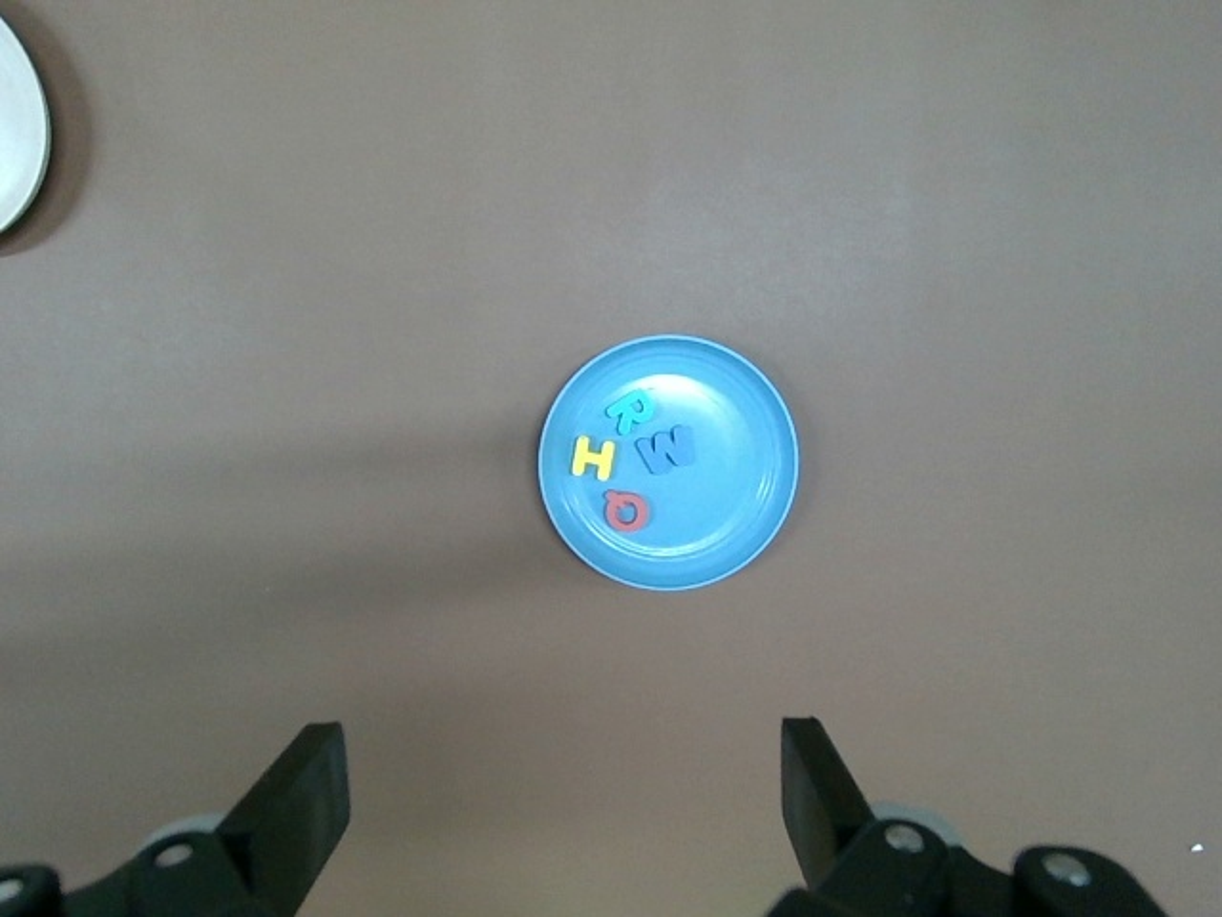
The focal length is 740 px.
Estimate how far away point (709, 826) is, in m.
0.635
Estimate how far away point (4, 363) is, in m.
0.577
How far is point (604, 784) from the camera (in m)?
0.630
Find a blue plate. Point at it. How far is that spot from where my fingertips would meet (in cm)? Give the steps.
Where the fingertips would meet: pixel (566, 730), depth ≈ 16.4 cm
Blue plate: pixel (669, 447), depth ≈ 57.5 cm
Forward = object depth - fingertip depth = 57.5 - 16.4 = 41.1 cm
Right of the fingertips ≈ 5.3 cm
Down from the fingertips ≈ -7.0 cm
Distance = √(forward² + right² + down²) = √(41.1² + 5.3² + (-7.0)²) = 42.0 cm
